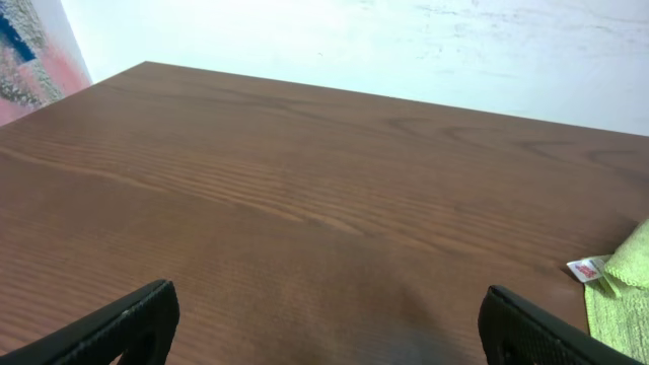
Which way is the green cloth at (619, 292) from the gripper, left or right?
Right

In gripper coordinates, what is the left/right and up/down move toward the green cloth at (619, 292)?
25.6 centimeters to the right and 13.9 centimeters down

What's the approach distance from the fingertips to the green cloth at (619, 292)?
14.3 centimeters

